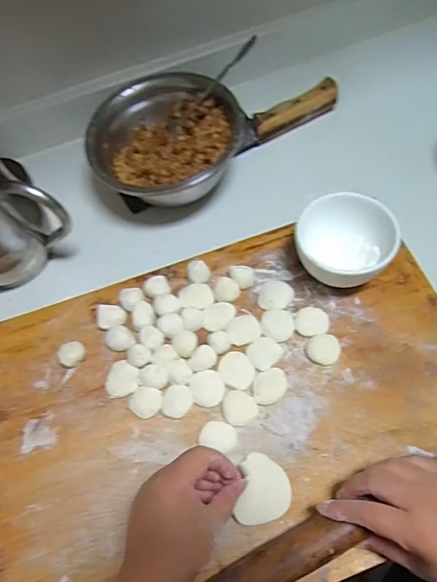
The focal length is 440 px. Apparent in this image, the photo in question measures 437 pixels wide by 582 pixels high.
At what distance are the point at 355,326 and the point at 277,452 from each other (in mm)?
153

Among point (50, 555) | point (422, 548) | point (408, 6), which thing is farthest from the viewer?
point (408, 6)

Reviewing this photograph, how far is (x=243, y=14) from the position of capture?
94.3 centimetres

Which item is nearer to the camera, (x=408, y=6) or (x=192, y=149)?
(x=192, y=149)

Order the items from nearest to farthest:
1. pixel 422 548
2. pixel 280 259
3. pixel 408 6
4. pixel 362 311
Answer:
1. pixel 422 548
2. pixel 362 311
3. pixel 280 259
4. pixel 408 6

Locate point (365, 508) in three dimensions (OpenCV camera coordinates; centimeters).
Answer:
(10.9, 16.2, 28.8)

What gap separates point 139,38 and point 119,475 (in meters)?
0.857

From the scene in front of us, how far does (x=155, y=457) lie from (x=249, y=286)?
0.201 meters

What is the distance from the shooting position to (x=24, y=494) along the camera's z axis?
0.377 metres

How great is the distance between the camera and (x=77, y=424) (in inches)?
16.12

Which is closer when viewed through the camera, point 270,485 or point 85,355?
point 270,485

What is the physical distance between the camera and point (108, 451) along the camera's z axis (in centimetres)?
39.2

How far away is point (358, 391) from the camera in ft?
1.311

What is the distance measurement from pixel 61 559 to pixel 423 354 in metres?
0.382

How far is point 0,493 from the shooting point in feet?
1.247

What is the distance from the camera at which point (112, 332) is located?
0.448 m

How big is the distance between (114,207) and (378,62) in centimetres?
49.9

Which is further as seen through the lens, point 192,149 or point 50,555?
point 192,149

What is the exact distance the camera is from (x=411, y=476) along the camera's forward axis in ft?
0.966

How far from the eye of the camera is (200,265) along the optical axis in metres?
0.472

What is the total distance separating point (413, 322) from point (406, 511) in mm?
210

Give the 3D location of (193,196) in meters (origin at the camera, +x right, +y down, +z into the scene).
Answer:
(-0.025, -0.096, 0.538)

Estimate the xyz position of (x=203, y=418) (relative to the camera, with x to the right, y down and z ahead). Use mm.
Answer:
(-14, 124, 399)
